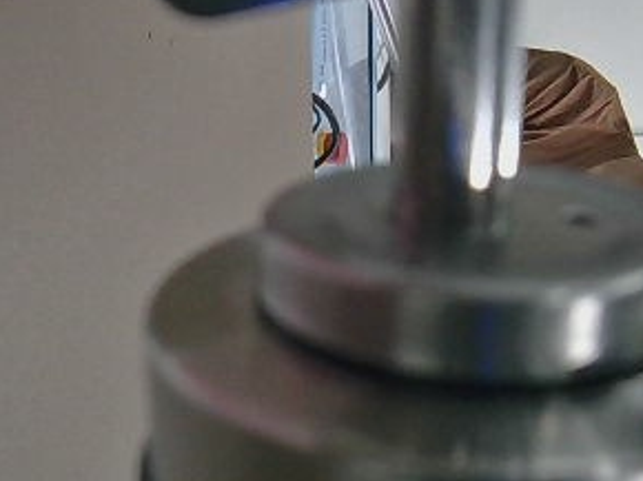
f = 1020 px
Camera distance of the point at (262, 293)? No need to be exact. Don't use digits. Sixteen centimetres
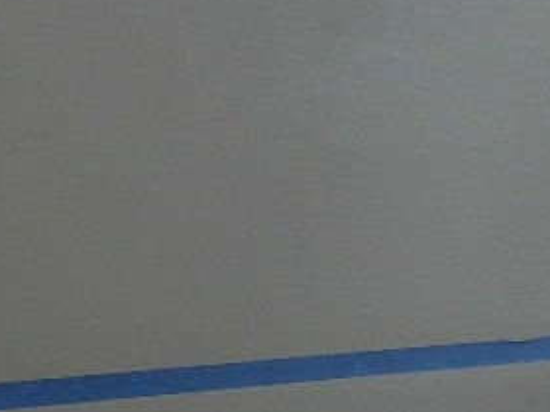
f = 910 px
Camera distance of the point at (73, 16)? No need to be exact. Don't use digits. Thirty-seven centimetres
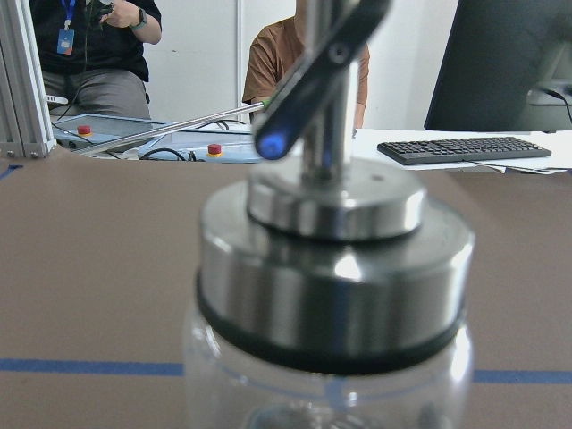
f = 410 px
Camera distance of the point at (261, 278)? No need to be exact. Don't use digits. Eighteen centimetres
